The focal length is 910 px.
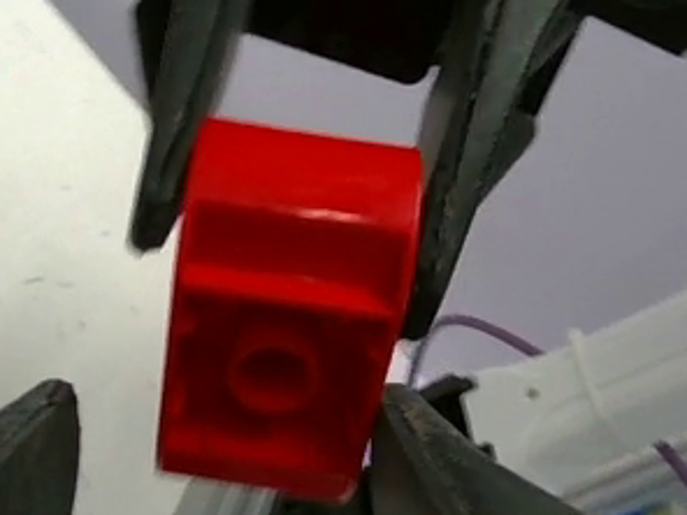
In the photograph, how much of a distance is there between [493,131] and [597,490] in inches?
26.78

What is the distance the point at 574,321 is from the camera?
0.795 m

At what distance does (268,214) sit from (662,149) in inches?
25.87

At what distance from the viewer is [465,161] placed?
13.0 centimetres

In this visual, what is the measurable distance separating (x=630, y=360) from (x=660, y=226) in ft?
1.069

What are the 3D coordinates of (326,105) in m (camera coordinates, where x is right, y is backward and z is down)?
(-0.015, -0.732, -0.120)

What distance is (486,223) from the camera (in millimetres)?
766

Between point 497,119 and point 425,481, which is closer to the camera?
point 425,481

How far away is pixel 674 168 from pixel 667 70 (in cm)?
7.7

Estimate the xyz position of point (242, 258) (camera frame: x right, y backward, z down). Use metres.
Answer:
(-0.014, -0.125, 0.000)

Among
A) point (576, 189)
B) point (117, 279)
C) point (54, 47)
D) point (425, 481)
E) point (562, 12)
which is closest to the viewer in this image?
point (425, 481)

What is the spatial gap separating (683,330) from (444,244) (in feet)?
1.146

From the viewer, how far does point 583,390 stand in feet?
1.511

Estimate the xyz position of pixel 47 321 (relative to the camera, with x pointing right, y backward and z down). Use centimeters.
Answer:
(-16.1, -48.4, 3.5)

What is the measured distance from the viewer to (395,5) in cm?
18.4

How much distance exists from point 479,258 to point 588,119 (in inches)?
5.59

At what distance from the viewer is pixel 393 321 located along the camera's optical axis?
0.414 ft

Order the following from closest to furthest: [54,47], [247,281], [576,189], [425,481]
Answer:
[425,481] < [247,281] < [54,47] < [576,189]

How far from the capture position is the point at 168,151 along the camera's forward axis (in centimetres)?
12.5

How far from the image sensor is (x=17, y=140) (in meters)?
0.546

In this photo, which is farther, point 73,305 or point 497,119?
point 73,305

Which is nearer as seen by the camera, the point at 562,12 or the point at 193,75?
the point at 193,75

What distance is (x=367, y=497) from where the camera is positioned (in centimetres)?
51.8
